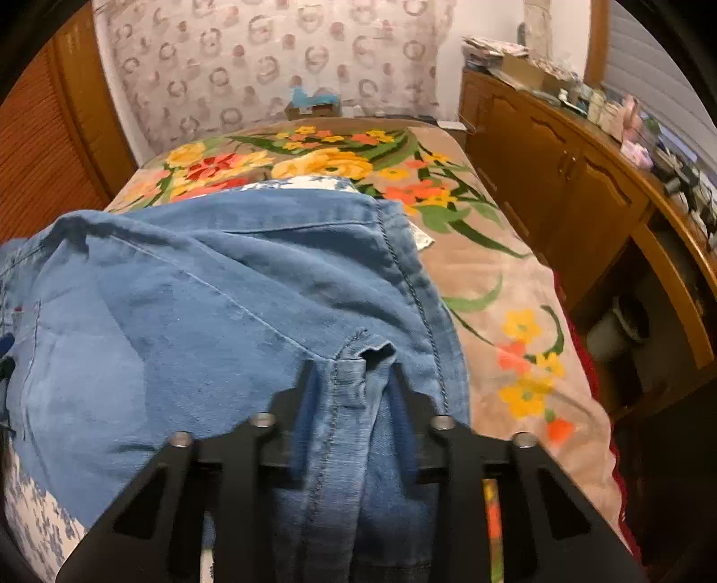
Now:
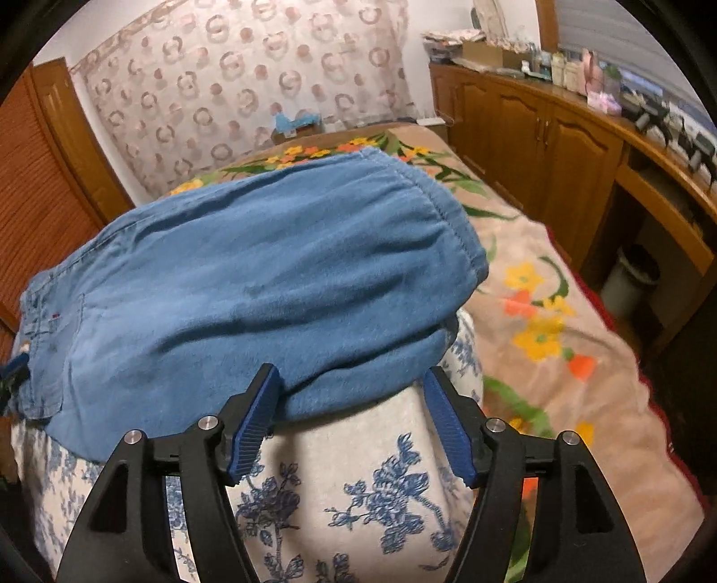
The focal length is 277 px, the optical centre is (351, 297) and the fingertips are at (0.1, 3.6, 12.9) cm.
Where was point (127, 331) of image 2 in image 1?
[83, 380]
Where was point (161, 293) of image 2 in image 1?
[120, 334]
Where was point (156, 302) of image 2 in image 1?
[113, 348]
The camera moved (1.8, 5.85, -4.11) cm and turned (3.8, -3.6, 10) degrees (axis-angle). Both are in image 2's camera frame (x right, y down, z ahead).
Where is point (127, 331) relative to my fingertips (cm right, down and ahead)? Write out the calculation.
In image 1: (83, 380)
Lens distortion: too large to triangulate
Estimated depth ≈ 14.9 cm
Right of the camera ≈ -15.9 cm
Down from the camera ≈ 2.4 cm
Offset = (right, down, depth) − fingertips = (-15.9, 2.4, 14.9) − (0.1, 3.6, 12.9) = (-16.0, -1.2, 2.0) cm
Is that point where the fingertips would close? no
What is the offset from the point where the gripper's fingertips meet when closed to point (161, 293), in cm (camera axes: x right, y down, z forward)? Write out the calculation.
In image 1: (120, 334)
Lens distortion: too large to triangulate
Estimated depth ≈ 17.9 cm
Right of the camera ≈ -14.7 cm
Down from the camera ≈ -0.3 cm
Offset = (right, down, depth) − fingertips = (-14.7, -0.3, 17.9) − (0.1, 3.6, 12.9) = (-14.8, -3.9, 5.0) cm
Is that point where the fingertips would close? no
